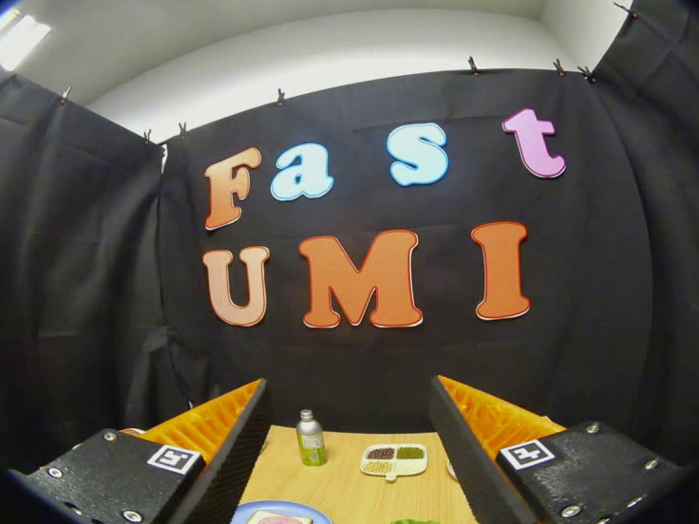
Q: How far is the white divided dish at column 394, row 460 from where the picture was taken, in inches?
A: Approx. 24 inches
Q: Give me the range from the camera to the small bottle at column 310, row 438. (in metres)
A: Approx. 0.62 metres
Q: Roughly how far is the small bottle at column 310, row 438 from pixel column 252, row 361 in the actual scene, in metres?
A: Approx. 0.51 metres
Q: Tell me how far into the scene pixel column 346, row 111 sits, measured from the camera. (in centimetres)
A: Approx. 107 centimetres
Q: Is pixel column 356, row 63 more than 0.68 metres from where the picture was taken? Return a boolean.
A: True
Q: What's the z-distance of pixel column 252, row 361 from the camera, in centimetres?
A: Approx. 106 centimetres
